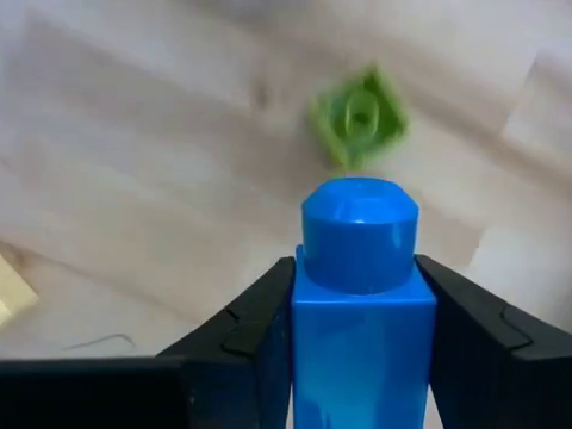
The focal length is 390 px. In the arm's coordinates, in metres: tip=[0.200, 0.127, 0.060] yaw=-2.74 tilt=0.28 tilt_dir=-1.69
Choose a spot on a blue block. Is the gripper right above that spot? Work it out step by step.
Blue block: at (356, 303)
Spot straight below the gripper: (362, 279)
Offset right in the image ≈ -0.008 m
Offset up in the image ≈ 0.004 m
Image right, in the arm's axes = (cos(yaw), sin(yaw)) = (cos(-2.74), sin(-2.74)) = (-0.920, -0.391)
Image up, in the arm's axes = (-sin(yaw), cos(yaw)) = (0.391, -0.920)
Move = offset right × image right + offset up × image up = -0.008 × (-0.920, -0.391) + 0.004 × (0.391, -0.920) = (0.009, -0.001) m
Target = tip + move = (0.200, 0.127) + (0.009, -0.001) = (0.209, 0.126) m
Distance to move = √(0.009² + (-0.001)²) = 0.009 m
Lined up (within 0.02 m)? 0.009 < 0.02, so yes
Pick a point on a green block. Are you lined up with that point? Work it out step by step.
Green block: at (359, 114)
Spot straight below the gripper: (362, 279)
Offset right in the image ≈ 0.010 m
Offset up in the image ≈ 0.051 m
Image right, in the arm's axes = (cos(yaw), sin(yaw)) = (cos(-2.74), sin(-2.74)) = (-0.920, -0.391)
Image up, in the arm's axes = (-sin(yaw), cos(yaw)) = (0.391, -0.920)
Move = offset right × image right + offset up × image up = 0.010 × (-0.920, -0.391) + 0.051 × (0.391, -0.920) = (0.011, -0.051) m
Target = tip + move = (0.200, 0.127) + (0.011, -0.051) = (0.211, 0.076) m
Distance to move = √(0.011² + (-0.051)²) = 0.052 m
Lined up (within 0.02 m)? 0.052 ≥ 0.02, so no
